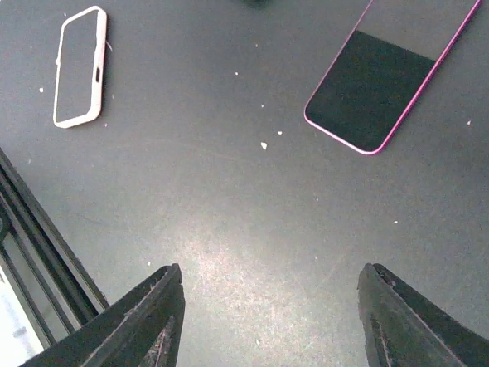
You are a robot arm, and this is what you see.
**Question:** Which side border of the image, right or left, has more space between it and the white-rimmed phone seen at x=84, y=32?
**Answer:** right

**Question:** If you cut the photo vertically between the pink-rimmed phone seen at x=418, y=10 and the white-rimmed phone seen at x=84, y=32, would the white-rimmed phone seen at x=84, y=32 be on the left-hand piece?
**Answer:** yes

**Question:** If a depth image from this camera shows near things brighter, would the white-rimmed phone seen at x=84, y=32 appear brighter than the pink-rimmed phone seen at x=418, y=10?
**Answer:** no

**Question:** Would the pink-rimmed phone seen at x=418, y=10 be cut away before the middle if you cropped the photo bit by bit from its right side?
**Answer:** yes

